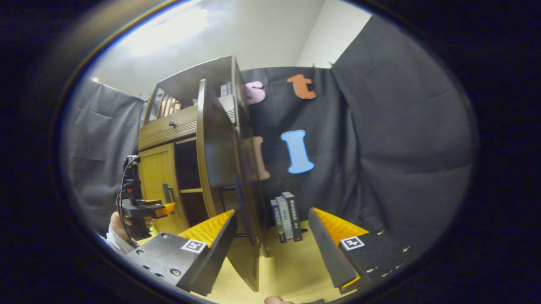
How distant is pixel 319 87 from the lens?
0.91m

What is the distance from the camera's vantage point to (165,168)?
0.43 meters

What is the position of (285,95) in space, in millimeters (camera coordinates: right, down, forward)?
(109, -501, 905)

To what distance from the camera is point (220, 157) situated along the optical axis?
0.786 feet

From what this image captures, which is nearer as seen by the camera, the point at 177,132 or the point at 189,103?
the point at 177,132

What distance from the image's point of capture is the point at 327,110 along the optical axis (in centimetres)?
85.6

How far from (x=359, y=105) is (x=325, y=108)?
261 millimetres

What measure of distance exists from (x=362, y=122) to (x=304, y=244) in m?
0.86

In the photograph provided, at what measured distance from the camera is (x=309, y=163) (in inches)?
32.27

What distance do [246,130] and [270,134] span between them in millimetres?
243

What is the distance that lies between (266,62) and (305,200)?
8.208ft

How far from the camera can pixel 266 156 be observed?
85.2 cm

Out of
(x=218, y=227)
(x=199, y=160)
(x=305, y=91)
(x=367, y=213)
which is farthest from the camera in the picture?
(x=305, y=91)

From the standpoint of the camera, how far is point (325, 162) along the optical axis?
803 millimetres

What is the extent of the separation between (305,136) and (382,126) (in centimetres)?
51.3

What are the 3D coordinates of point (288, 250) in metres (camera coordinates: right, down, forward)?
(0.075, 0.470, 0.445)

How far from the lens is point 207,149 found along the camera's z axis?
178 mm

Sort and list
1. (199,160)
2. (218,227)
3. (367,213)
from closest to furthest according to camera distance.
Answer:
(218,227), (199,160), (367,213)

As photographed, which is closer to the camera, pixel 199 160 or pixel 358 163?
pixel 199 160

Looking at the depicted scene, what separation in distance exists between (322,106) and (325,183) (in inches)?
24.31

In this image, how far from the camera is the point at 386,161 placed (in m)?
0.55

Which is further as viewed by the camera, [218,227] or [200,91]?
[200,91]

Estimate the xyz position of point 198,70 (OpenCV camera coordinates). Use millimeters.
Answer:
(-461, -609, 591)
